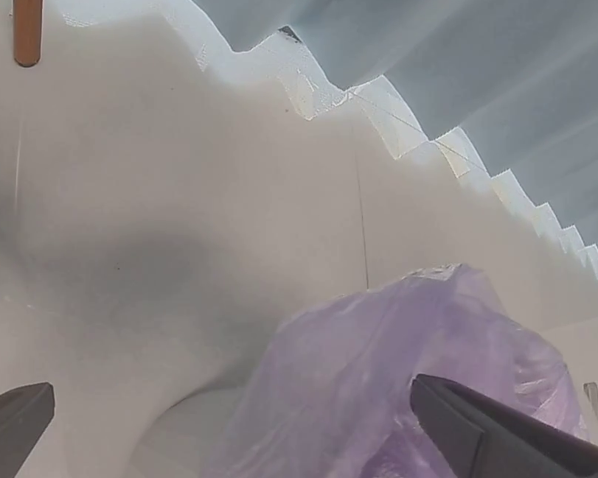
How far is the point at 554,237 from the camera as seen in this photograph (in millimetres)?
970

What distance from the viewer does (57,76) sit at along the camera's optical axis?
32.1 centimetres

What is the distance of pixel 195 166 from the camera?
393 mm

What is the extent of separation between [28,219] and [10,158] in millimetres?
61

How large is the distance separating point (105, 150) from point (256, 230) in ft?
0.587

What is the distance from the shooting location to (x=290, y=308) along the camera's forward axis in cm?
40.8

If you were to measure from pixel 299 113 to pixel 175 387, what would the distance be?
1.294 feet

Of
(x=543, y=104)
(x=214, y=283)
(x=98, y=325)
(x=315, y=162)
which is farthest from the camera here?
(x=543, y=104)

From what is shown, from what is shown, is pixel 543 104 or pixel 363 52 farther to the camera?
pixel 543 104

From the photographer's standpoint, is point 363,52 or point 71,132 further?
point 363,52

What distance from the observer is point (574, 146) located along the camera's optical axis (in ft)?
2.253

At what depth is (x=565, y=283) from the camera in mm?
915

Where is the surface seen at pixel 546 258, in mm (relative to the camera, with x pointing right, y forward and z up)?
(610, 883, -58)

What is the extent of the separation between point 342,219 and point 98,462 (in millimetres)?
383

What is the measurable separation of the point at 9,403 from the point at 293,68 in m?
0.578

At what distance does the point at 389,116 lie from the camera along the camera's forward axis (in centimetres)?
66.8

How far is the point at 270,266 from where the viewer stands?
0.409 m

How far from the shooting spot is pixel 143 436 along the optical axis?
274mm

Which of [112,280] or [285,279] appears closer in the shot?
[112,280]

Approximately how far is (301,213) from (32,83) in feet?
1.096

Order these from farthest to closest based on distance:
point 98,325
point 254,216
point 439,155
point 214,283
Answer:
point 439,155 > point 254,216 > point 214,283 > point 98,325

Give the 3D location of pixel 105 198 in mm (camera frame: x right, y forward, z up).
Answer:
(-175, 319, 35)

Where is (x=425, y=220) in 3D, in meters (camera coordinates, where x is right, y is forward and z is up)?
(0.206, 0.619, 0.027)
